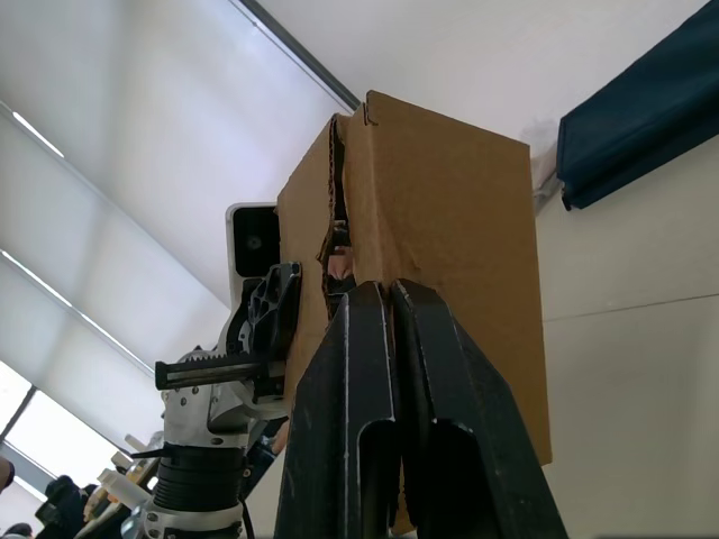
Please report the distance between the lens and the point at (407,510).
7.2 centimetres.

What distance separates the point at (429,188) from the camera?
11.7 centimetres.

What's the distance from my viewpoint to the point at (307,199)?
15.0 centimetres.

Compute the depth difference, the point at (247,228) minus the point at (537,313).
11.0 centimetres.

